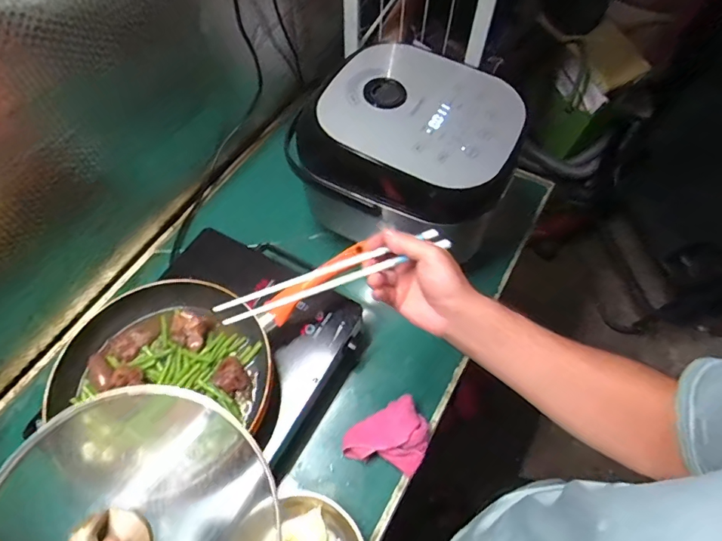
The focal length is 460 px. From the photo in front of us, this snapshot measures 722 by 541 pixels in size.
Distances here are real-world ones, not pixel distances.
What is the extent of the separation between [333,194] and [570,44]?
1050 millimetres

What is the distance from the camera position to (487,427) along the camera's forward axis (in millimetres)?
1466

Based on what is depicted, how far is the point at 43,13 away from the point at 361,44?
640mm

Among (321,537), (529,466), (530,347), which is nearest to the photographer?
(530,347)

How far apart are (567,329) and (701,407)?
170.8 cm

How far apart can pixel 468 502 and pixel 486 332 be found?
46.53 inches

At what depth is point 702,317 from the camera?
62.98 inches

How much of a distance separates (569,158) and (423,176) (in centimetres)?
135.3

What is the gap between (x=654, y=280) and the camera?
6.127 ft

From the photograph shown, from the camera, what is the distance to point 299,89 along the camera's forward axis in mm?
1063

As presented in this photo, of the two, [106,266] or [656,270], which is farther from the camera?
[656,270]

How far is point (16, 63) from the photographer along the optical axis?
21.73 inches

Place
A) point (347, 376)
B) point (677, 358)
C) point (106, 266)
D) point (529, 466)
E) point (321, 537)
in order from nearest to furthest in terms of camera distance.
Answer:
point (321, 537) → point (347, 376) → point (106, 266) → point (529, 466) → point (677, 358)

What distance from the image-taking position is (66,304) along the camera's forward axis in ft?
2.561

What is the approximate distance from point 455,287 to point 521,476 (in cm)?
122.0

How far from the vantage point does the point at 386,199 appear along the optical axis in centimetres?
66.5

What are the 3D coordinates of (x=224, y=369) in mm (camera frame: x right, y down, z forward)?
(-185, 134, 621)

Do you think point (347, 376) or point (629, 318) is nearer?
point (347, 376)

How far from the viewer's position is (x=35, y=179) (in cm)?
67.3

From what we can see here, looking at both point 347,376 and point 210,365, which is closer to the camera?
point 210,365

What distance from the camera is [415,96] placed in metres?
0.681

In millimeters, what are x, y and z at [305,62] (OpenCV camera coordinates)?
(-128, -478, 1051)

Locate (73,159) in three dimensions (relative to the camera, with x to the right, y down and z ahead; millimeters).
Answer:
(-452, -175, 720)
